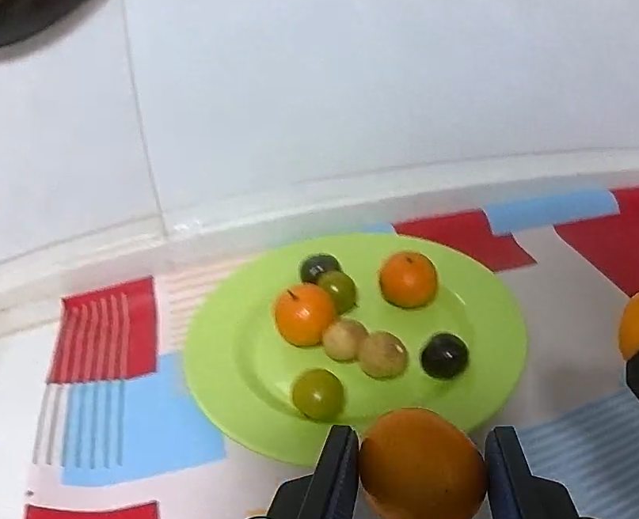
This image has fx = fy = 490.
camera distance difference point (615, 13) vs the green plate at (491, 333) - 0.069 meters.
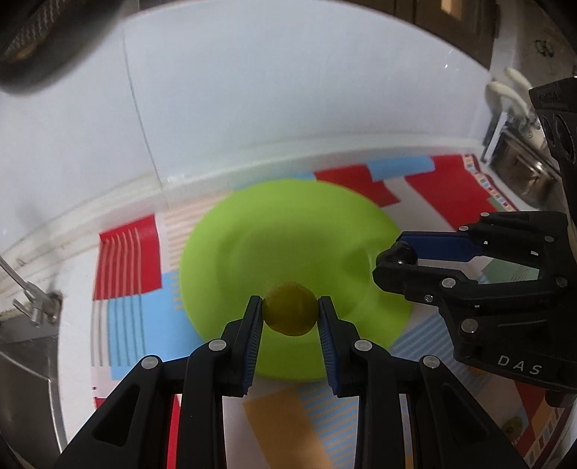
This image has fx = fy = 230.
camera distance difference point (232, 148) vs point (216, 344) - 0.175 meters.
